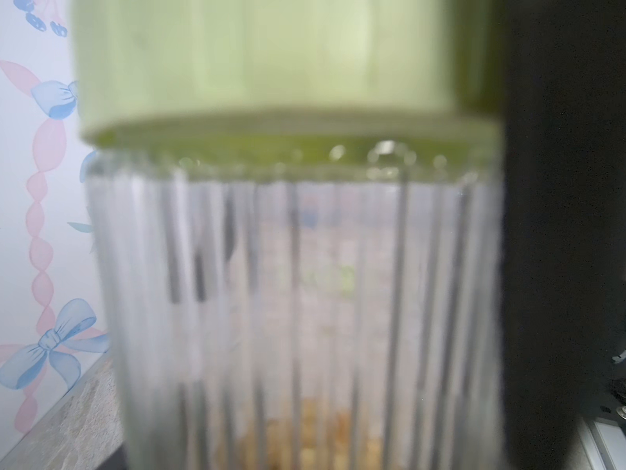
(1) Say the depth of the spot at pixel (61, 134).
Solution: 450 mm
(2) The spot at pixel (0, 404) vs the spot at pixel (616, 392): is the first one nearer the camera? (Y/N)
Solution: N
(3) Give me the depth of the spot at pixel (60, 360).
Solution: 452 mm
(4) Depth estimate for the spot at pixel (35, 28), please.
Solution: 418 mm
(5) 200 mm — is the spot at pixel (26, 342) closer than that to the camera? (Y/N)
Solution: N
